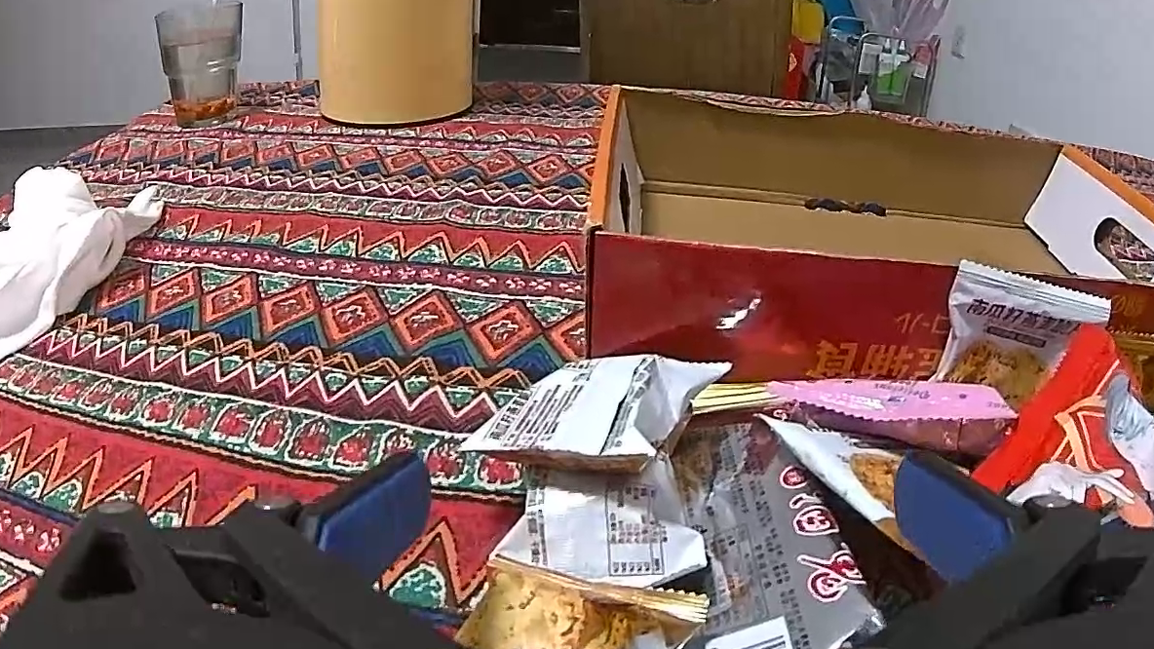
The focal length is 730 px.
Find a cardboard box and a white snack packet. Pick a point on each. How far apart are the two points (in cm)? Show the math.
Cardboard box: pixel (721, 250), depth ≈ 25.4 cm
White snack packet: pixel (596, 528), depth ≈ 19.6 cm
Difference across the image ≈ 8.9 cm
Depth difference = 25.4 - 19.6 = 5.8 cm
Straight-line distance = √(difference across the image² + depth difference²) = √(8.9² + 5.8²) = 10.6 cm
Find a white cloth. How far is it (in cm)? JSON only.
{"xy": [77, 255], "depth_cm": 28.2}
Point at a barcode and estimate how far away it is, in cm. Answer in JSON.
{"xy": [770, 637], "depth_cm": 17.1}
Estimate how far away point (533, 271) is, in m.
0.37
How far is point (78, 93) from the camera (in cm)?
246.3
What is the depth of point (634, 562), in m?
0.19
